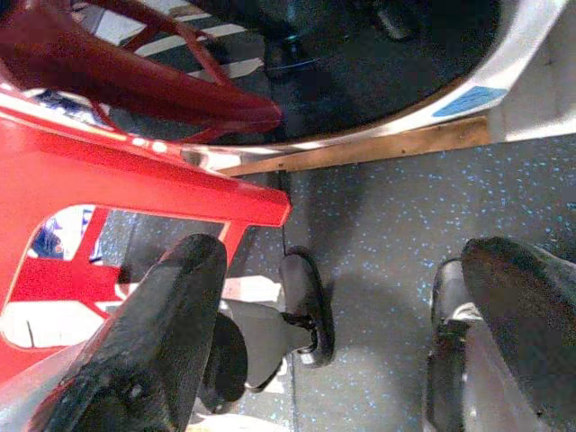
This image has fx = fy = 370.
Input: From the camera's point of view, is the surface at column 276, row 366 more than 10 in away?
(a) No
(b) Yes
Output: (b) Yes
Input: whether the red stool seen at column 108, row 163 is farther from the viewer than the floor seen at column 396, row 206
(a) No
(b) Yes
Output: (a) No
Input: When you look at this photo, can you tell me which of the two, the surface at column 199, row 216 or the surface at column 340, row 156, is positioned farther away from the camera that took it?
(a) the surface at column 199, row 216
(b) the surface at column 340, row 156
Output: (b) the surface at column 340, row 156
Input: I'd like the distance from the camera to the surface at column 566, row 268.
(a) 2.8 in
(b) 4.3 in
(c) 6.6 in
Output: (a) 2.8 in
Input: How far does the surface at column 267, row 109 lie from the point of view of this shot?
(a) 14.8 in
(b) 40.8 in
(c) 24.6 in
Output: (c) 24.6 in
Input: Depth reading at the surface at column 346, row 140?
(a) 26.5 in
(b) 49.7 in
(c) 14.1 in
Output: (a) 26.5 in
